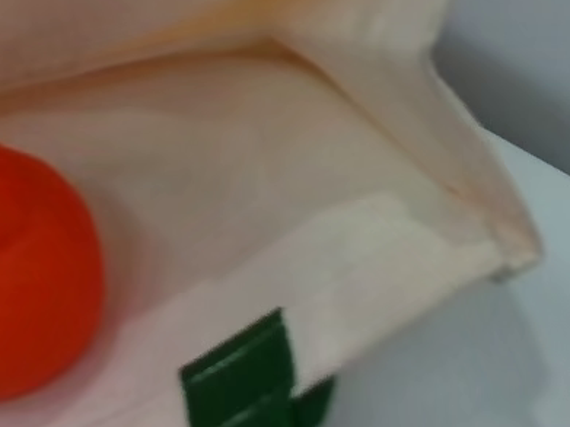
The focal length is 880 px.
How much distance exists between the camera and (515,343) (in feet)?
1.135

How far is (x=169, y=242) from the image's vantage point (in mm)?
346

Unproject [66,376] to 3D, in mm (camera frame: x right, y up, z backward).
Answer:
(-78, -58, -317)

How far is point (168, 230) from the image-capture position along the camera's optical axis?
348mm

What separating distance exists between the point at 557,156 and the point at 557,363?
152mm

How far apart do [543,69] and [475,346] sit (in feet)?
0.517

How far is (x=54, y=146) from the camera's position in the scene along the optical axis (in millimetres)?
363

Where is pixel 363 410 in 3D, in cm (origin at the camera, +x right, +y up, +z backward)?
(2.9, -7.1, -32.5)

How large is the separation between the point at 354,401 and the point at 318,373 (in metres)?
0.052

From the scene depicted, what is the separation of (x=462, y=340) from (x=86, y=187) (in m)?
0.161

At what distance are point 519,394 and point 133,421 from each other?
141 millimetres

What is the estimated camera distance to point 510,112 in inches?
18.04

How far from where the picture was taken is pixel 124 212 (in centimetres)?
35.2

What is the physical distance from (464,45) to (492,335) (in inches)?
6.55

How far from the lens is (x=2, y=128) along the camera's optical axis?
1.192ft

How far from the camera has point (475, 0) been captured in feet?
1.389

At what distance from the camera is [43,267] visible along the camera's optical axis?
29.7 cm

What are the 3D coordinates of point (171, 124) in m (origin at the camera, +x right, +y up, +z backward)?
(-0.048, 0.038, -0.373)
